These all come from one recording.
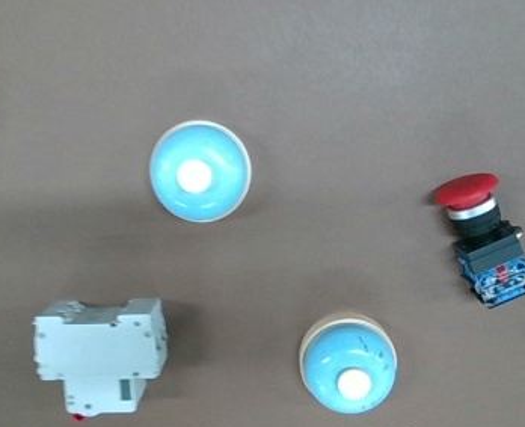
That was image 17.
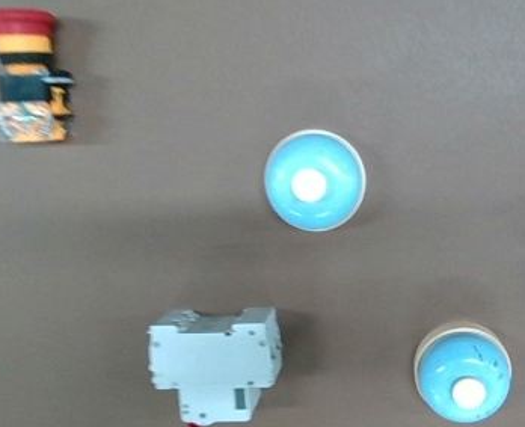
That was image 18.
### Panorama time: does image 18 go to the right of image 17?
No

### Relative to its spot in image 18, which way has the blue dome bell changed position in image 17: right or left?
Left

